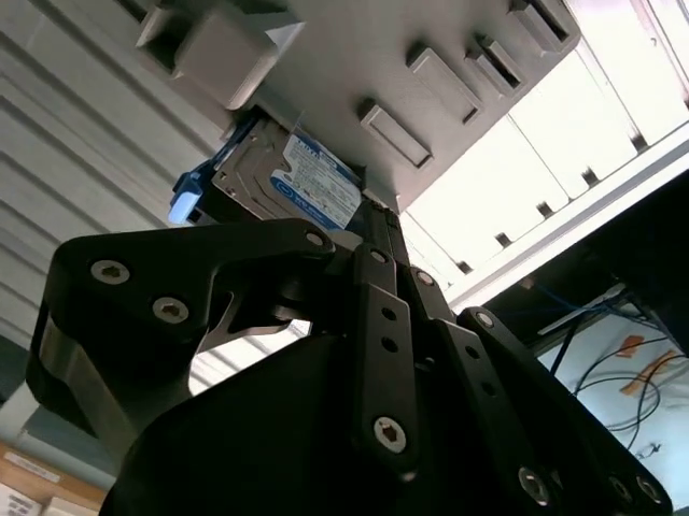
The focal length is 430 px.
Comparing how far the spot at pixel 587,156 and the spot at pixel 607,395 are from the camera, the nearer is the spot at pixel 587,156.
Along the camera's viewing axis, the spot at pixel 58,44 is 11 in out.
The z-distance from the camera to the spot at pixel 495,290 is 15 in.
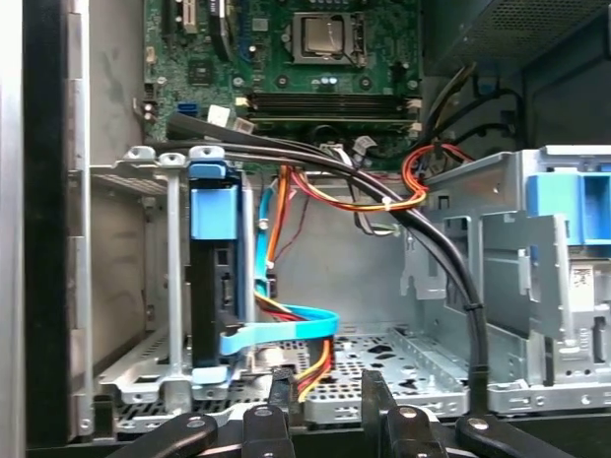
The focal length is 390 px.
Comparing how far the spot at pixel 492,139 and the spot at pixel 101,252 are from the camera, the nearer is the spot at pixel 101,252.
Along the camera's viewing axis, the spot at pixel 359,324 is 14 in out.
The z-distance from the camera to the spot at pixel 37,307 is 7 in.
